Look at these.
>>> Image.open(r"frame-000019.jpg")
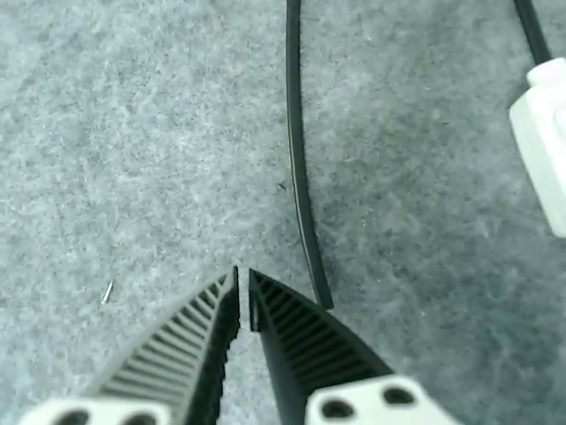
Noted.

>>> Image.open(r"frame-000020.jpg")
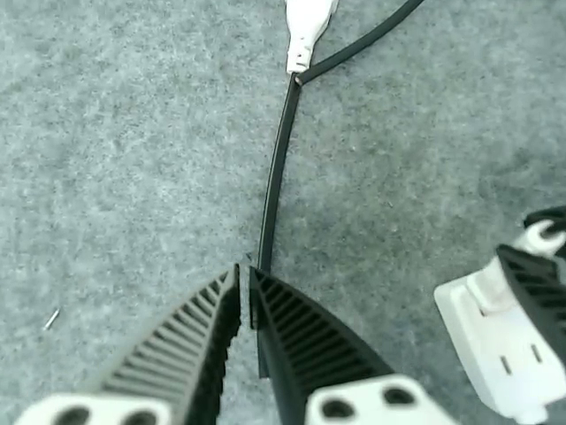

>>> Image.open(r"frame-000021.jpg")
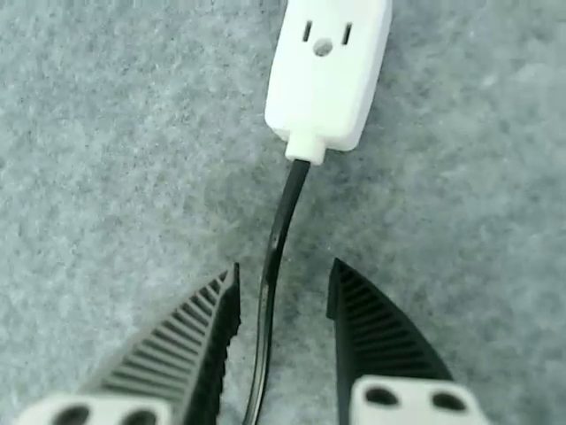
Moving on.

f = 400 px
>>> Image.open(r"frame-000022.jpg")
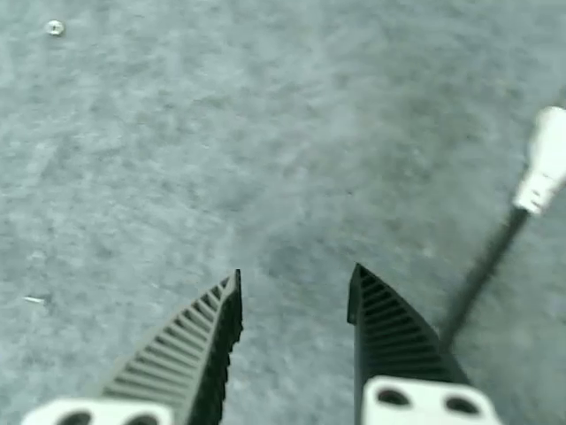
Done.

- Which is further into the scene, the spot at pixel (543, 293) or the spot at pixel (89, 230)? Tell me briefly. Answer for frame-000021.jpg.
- The spot at pixel (89, 230) is deeper.
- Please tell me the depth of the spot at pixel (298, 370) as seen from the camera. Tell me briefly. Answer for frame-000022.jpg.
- I'd estimate 15.4 centimetres.
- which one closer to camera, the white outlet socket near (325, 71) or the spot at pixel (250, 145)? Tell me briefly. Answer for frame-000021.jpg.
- I'd say the white outlet socket near (325, 71).
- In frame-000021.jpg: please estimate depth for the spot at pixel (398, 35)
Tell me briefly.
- The depth is 13.2 centimetres.
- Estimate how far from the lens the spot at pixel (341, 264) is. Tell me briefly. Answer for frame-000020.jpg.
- The depth is 16.8 centimetres.
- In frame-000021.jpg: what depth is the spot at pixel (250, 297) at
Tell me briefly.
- Its depth is about 14.1 centimetres.
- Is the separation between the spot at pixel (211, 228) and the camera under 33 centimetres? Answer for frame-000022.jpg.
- Yes
